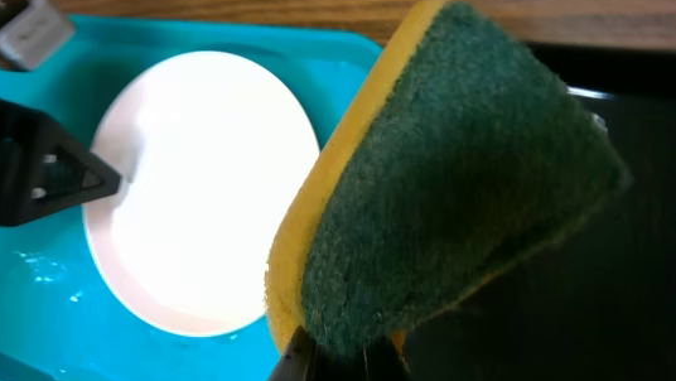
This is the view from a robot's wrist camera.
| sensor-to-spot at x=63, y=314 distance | 0.33 metres. |
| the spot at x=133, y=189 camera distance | 0.31 metres. |
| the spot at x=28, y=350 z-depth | 0.34 metres. |
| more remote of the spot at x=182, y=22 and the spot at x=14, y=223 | The spot at x=182, y=22. |
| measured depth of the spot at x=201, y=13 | 0.30 metres. |
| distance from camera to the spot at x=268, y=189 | 0.27 metres. |
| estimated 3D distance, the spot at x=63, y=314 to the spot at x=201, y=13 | 0.26 metres. |
